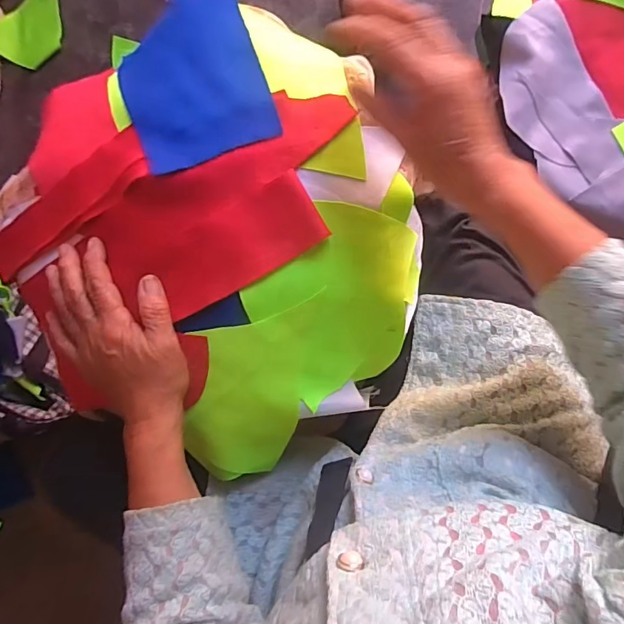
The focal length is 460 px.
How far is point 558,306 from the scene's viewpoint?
1.058 ft

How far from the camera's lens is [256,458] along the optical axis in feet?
1.467

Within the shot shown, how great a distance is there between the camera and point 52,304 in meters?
0.413

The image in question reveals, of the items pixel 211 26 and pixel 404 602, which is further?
pixel 211 26

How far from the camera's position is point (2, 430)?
2.900 feet

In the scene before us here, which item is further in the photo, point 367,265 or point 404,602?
point 367,265

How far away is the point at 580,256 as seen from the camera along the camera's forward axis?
29.8cm

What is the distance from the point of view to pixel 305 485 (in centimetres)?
44.0

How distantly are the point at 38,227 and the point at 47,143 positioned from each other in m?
0.071

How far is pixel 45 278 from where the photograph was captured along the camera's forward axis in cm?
41.5

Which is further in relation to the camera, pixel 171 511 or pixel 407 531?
pixel 171 511

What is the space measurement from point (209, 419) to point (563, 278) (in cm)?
31.0

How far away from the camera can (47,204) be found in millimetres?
415

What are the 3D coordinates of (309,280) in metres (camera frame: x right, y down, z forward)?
(-0.001, -0.024, 0.374)

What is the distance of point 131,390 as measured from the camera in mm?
376

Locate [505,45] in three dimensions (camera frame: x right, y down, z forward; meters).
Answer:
(0.207, -0.282, 0.486)

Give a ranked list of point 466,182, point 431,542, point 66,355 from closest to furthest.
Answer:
point 431,542, point 466,182, point 66,355

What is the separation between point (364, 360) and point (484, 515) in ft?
0.544

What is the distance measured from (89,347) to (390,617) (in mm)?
297

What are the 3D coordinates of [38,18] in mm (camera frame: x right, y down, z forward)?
(-499, -539, 903)

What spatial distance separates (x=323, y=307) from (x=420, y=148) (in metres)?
0.143

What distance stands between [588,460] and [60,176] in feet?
1.710

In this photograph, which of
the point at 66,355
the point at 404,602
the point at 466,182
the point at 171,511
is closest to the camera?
the point at 404,602
